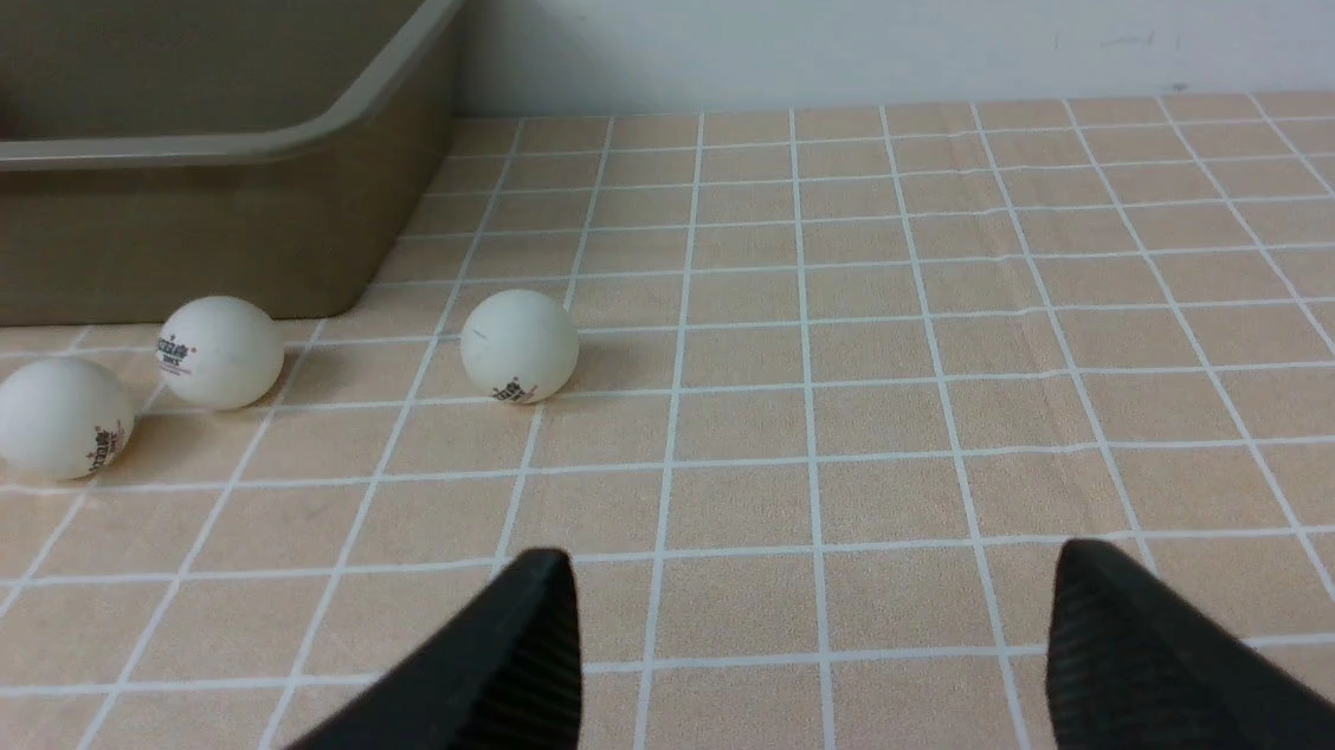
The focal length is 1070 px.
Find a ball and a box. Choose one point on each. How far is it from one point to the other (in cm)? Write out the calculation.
Ball: pixel (518, 347), depth ≈ 36.0 cm
Box: pixel (236, 219), depth ≈ 38.3 cm
Offset across the image ≈ 11.5 cm
Depth offset = 38.3 - 36.0 = 2.3 cm
Straight-line distance = √(offset across the image² + depth offset²) = √(11.5² + 2.3²) = 11.7 cm
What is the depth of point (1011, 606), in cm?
30.3
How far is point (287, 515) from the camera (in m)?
0.343
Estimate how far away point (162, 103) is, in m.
0.559
